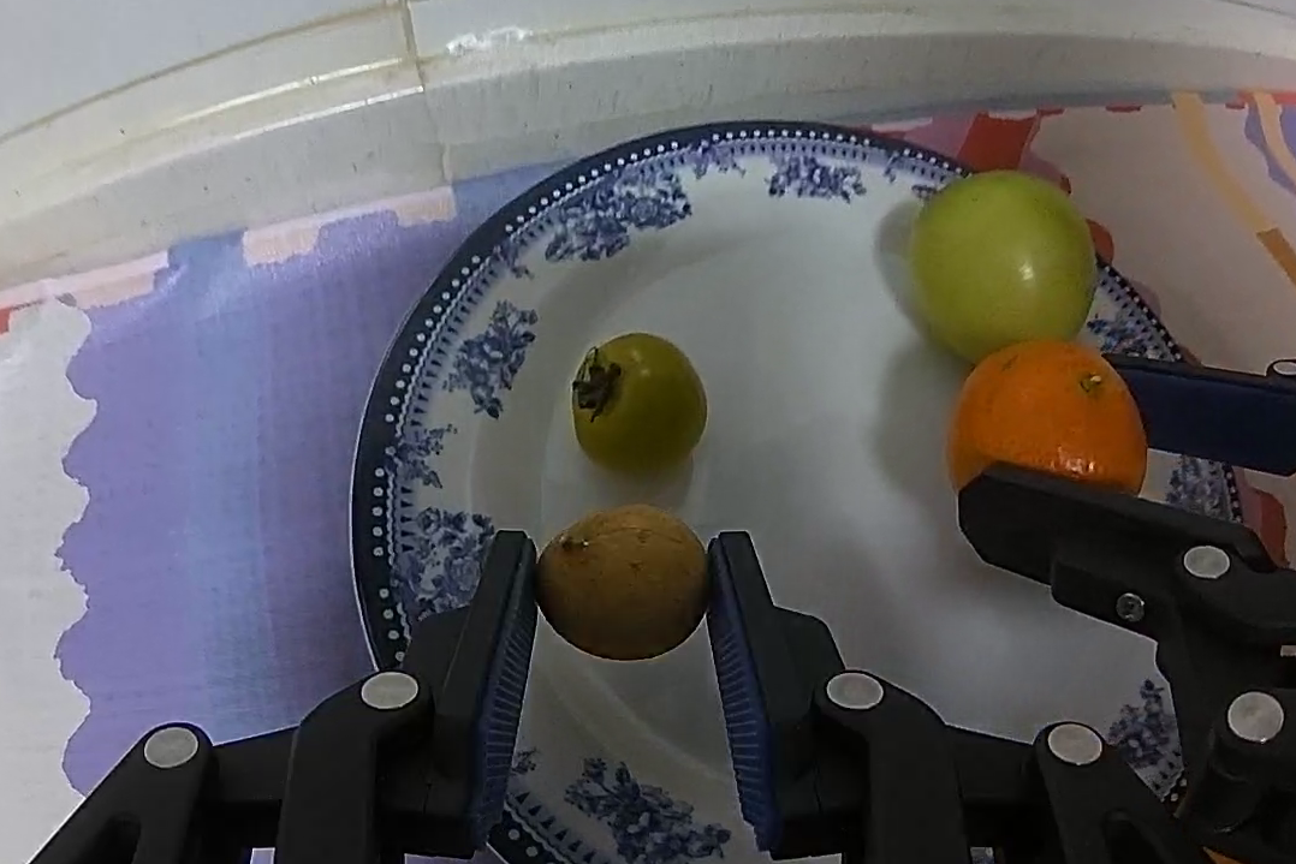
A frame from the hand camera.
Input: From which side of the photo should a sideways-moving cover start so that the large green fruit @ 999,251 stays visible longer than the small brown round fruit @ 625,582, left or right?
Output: left
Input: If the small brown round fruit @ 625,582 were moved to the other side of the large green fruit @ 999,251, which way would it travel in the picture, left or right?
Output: right
